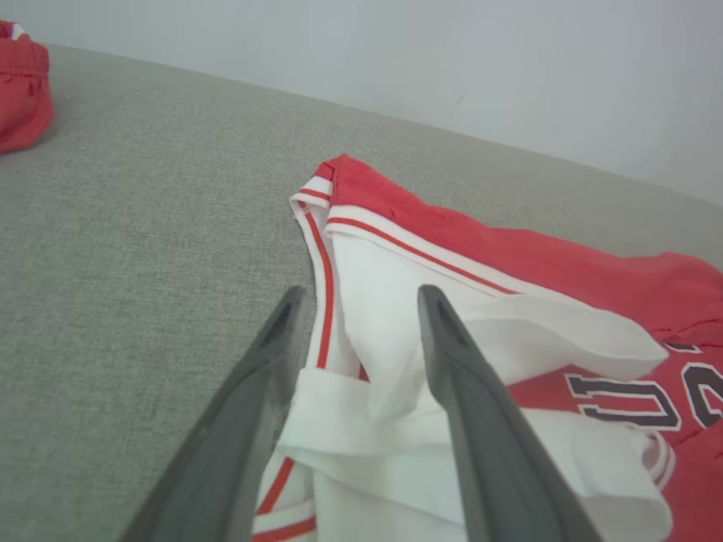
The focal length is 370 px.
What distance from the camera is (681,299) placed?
0.224 meters

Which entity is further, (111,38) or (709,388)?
(111,38)

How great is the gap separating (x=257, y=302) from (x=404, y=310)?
6.5 centimetres

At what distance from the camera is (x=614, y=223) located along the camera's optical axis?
1.052 ft

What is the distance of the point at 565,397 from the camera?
0.542 ft

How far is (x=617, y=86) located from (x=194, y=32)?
626 mm

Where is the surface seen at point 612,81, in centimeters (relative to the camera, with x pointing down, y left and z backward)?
(-29.7, -39.2, -56.4)

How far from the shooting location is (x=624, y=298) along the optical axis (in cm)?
21.8

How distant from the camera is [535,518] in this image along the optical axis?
0.178 ft

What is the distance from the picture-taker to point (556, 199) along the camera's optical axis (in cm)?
32.2

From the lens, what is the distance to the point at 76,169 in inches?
7.24

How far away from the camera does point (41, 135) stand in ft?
0.646

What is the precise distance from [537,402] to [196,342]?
14.8cm

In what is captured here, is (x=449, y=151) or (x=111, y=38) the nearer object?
(x=449, y=151)

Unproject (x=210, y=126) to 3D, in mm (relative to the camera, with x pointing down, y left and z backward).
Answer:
(-100, 104, -251)

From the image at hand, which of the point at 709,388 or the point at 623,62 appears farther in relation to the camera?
the point at 623,62

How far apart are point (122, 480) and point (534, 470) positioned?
0.118 metres
